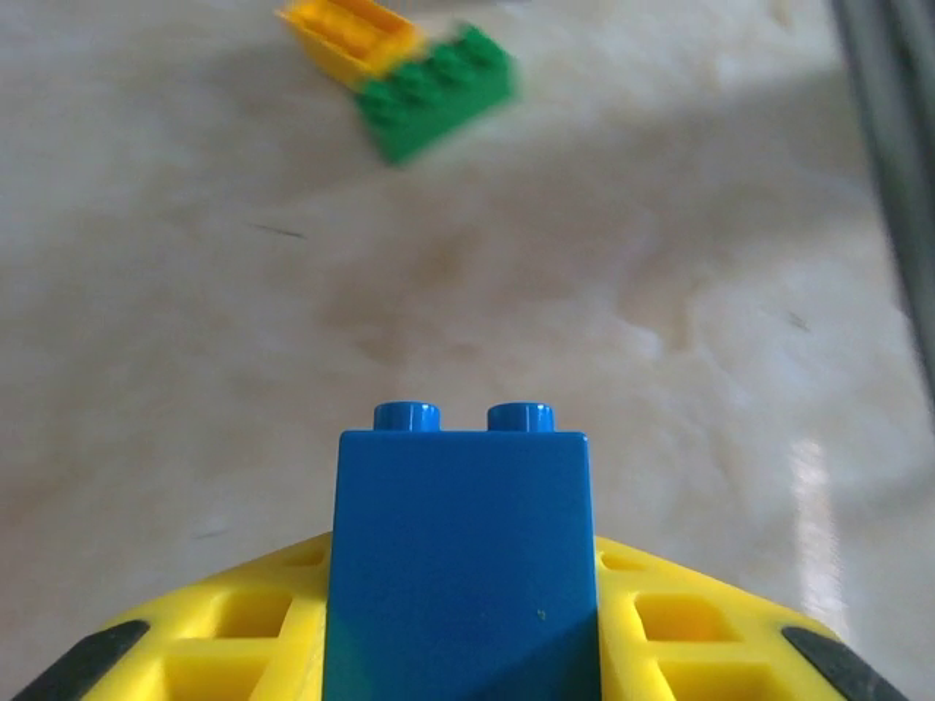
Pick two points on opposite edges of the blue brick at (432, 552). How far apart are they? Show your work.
Actual size ~ 3.1 cm
Edge pixels: (332, 552), (593, 552)
Size in the image = 593 - 332 = 261 px
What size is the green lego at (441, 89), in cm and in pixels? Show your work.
Actual size ~ 6.3 cm
Edge pixels: (370, 130), (504, 53)
Size in the image = sqrt((504 - 370)**2 + (130 - 53)**2) = 155 px
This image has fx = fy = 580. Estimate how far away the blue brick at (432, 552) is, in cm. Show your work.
Distance from the camera = focal length * actual size / size in the image = 580 * 3.1 / 261 = 6.9 cm
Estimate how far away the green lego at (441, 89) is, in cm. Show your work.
Distance from the camera = focal length * actual size / size in the image = 580 * 6.3 / 155 = 23.6 cm
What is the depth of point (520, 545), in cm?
6.8
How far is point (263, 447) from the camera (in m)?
0.195
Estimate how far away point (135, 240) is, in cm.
24.8
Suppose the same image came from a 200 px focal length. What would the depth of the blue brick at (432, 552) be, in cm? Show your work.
Distance from the camera = focal length * actual size / size in the image = 200 * 3.1 / 261 = 2.4 cm
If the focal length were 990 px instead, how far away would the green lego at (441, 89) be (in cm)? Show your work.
Distance from the camera = focal length * actual size / size in the image = 990 * 6.3 / 155 = 40.2 cm
